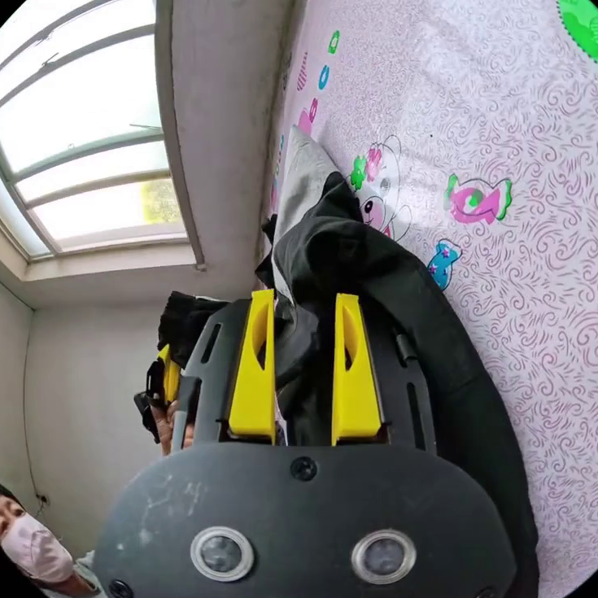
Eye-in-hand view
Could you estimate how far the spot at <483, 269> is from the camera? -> It's roughly 0.14 m from the lens.
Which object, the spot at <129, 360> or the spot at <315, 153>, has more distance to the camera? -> the spot at <129, 360>
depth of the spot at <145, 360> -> Roughly 2.09 m from the viewpoint.
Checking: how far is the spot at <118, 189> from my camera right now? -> 1.51 m or so.
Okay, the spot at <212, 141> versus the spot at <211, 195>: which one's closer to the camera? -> The nearer one is the spot at <212, 141>.
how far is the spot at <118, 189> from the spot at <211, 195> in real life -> 1.08 m
